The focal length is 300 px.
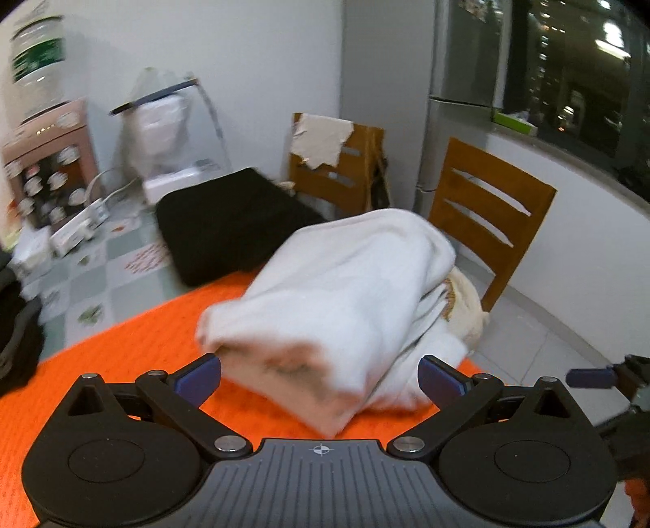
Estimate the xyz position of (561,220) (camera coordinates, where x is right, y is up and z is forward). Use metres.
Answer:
(1.165, 0.295, 1.130)

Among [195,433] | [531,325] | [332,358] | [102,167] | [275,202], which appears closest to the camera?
[195,433]

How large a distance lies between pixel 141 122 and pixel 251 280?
0.47 m

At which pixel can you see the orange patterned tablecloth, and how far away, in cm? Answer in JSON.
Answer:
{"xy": [121, 358], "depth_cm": 35.3}

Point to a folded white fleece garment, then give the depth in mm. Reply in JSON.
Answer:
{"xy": [345, 296], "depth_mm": 270}

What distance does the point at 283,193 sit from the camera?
570 millimetres

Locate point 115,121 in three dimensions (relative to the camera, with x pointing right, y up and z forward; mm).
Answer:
(-663, 514, 717)

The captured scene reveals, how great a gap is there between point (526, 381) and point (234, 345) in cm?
144.1

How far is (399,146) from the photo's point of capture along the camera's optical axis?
1141 millimetres

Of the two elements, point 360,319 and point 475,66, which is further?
point 475,66

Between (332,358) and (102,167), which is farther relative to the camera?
(102,167)

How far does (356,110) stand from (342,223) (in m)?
1.04

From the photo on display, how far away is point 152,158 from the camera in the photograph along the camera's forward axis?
0.61m

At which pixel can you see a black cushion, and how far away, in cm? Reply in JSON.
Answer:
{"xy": [228, 227], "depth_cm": 48.4}

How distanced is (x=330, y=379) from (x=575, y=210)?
1.51 meters

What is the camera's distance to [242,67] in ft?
2.94

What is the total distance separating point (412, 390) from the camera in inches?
11.40

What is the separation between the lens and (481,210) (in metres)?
0.89

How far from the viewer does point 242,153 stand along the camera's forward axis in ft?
3.66

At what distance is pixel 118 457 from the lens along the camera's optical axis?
4.6cm
